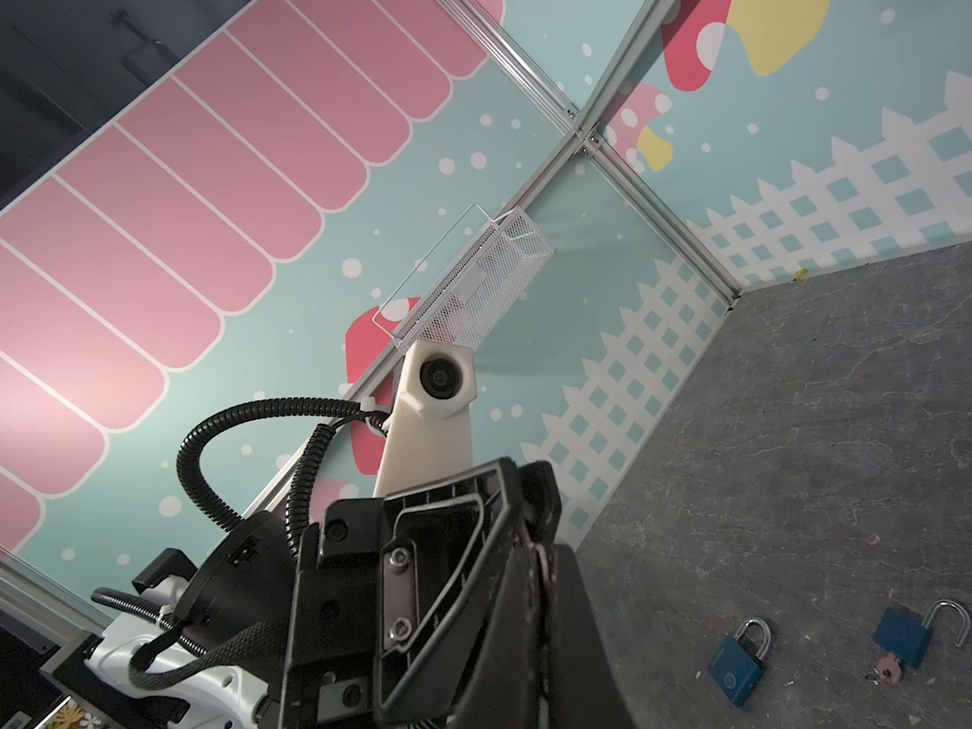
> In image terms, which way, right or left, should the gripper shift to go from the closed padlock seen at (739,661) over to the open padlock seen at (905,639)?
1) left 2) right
2
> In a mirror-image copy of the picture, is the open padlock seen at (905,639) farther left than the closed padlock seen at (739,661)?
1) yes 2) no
1
